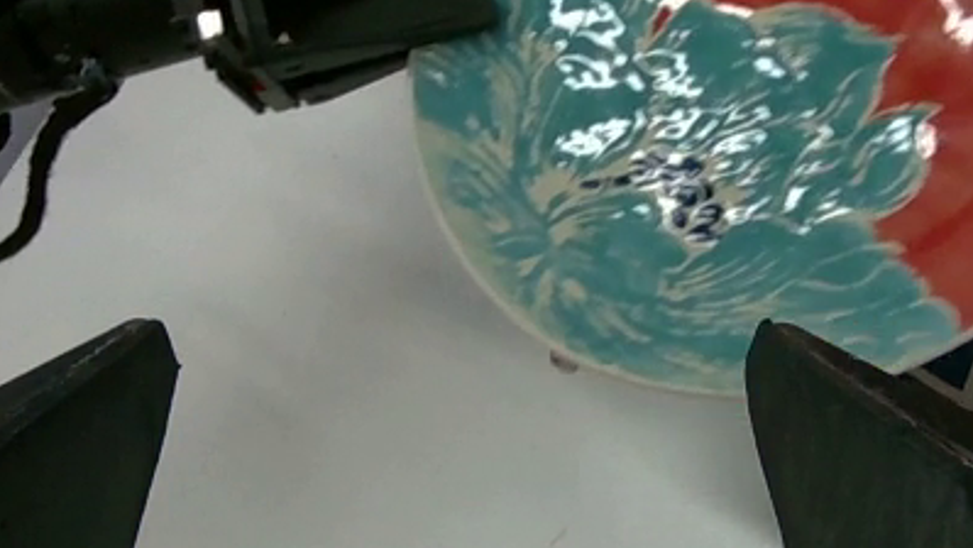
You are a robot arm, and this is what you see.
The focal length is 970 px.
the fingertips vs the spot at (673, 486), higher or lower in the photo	higher
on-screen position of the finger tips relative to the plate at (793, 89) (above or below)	below
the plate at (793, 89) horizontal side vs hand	right
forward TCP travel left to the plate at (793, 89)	13.7 cm
